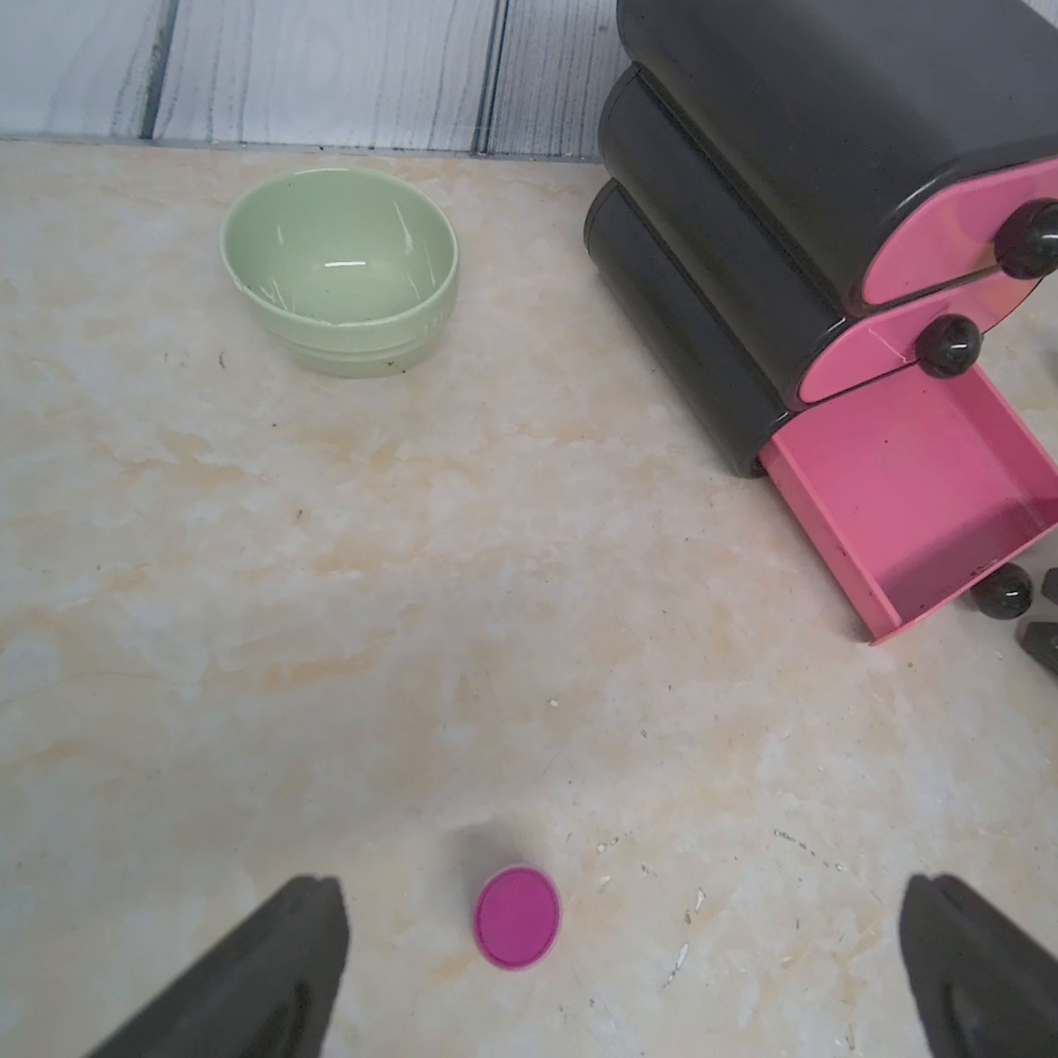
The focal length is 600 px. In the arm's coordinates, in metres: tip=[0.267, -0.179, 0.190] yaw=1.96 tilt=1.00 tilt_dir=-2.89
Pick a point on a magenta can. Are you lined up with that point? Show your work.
Magenta can: at (516, 917)
Spot straight below the gripper: (517, 902)
Error right in the picture ≈ 0.000 m
Error up in the picture ≈ -0.004 m
Picture right, in the arm's axes = (cos(yaw), sin(yaw)) = (cos(1.96), sin(1.96)) = (-0.379, 0.925)
Picture up, in the arm's axes = (-sin(yaw), cos(yaw)) = (-0.925, -0.379)
Move = error right × picture right + error up × picture up = 0.000 × (-0.379, 0.925) + (-0.004) × (-0.925, -0.379) = (0.004, 0.002) m
New position = tip + move = (0.267, -0.179) + (0.004, 0.002) = (0.271, -0.177) m
Distance to move = √(0.004² + 0.002²) = 0.004 m
Lined up (within 0.02 m)? 0.004 < 0.02, so yes
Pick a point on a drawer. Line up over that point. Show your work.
Drawer: at (797, 165)
Spot straight below the gripper: (517, 902)
Error right in the picture ≈ 0.086 m
Error up in the picture ≈ 0.244 m
Picture right, in the arm's axes = (cos(yaw), sin(yaw)) = (cos(1.96), sin(1.96)) = (-0.379, 0.925)
Picture up, in the arm's axes = (-sin(yaw), cos(yaw)) = (-0.925, -0.379)
Move = error right × picture right + error up × picture up = 0.086 × (-0.379, 0.925) + 0.244 × (-0.925, -0.379) = (-0.258, -0.013) m
New position = tip + move = (0.267, -0.179) + (-0.258, -0.013) = (0.009, -0.192) m
Distance to move = √((-0.258)² + (-0.013)²) = 0.258 m
Lined up before moving (within 0.02 m)? 0.258 ≥ 0.02, so no
